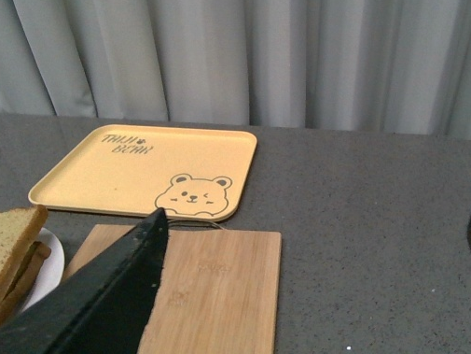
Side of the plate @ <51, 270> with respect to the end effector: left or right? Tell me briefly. Left, that's it.
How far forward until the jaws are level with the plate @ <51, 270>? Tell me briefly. 198 millimeters from the fingertips.
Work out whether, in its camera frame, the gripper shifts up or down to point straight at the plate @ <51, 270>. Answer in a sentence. I'd say down.
